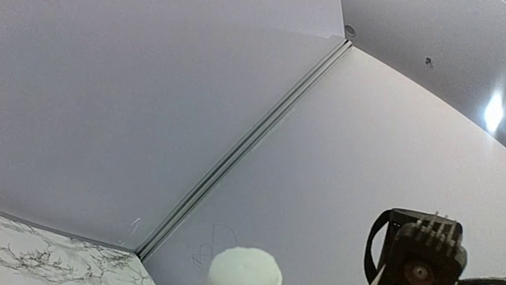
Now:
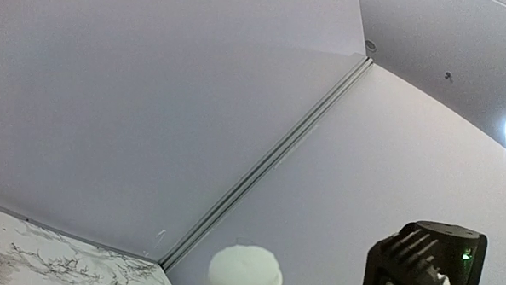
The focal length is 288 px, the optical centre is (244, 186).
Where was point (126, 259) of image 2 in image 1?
[101, 250]
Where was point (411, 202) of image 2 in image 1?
[391, 186]
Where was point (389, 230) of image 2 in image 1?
[369, 215]
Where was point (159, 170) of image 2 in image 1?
[132, 156]
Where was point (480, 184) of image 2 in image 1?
[461, 168]
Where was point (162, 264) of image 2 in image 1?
[138, 253]
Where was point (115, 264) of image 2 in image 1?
[89, 255]
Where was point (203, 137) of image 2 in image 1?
[176, 122]
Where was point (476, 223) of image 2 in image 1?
[458, 207]
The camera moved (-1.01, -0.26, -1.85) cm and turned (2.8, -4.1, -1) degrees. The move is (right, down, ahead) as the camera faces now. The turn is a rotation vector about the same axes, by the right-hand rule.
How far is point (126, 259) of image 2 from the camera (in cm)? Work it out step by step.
In image 1: (101, 250)
Lens distortion: too large to triangulate
Depth by eye ≈ 65.8 cm
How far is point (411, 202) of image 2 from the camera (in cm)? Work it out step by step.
In image 1: (391, 186)
Lens distortion: too large to triangulate
Depth by eye ≈ 65.0 cm
